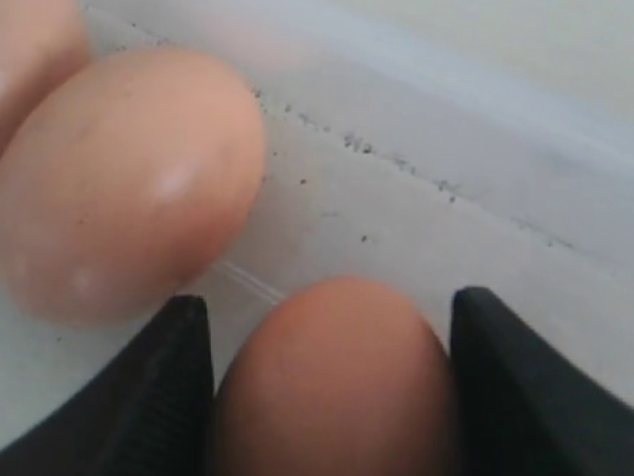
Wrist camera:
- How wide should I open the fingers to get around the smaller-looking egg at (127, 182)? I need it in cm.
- 5.5 centimetres
